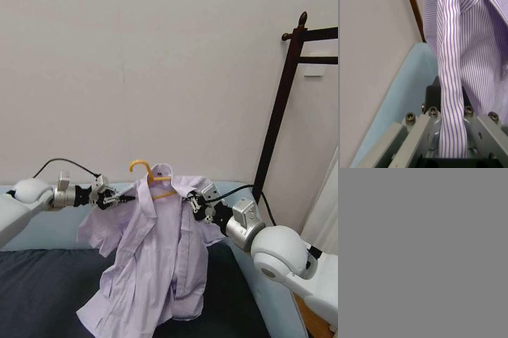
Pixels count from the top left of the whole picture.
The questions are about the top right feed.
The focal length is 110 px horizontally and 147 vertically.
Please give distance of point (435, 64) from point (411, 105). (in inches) 11.1 in
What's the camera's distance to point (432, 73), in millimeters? 812 mm
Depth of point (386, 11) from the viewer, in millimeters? 609 mm
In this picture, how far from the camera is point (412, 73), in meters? 0.669 m
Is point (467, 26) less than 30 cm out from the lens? Yes
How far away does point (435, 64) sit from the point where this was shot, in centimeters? 77.4 cm
